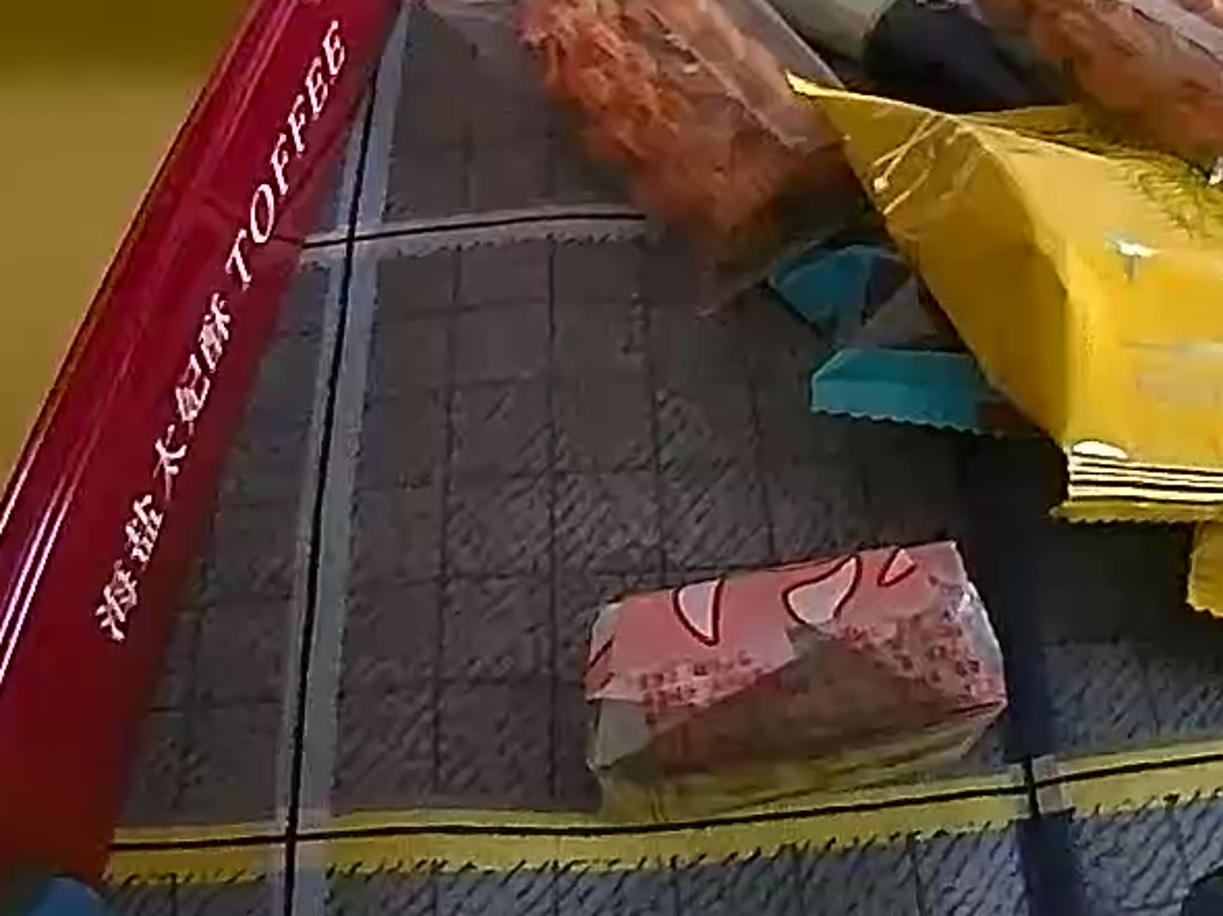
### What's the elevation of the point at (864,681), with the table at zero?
3.0 cm.

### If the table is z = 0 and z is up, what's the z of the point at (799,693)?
2.9 cm.

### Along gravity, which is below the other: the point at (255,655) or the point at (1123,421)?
The point at (255,655).

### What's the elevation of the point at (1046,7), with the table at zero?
3.0 cm.

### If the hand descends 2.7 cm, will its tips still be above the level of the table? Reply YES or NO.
YES.

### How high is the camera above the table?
16.8 cm.

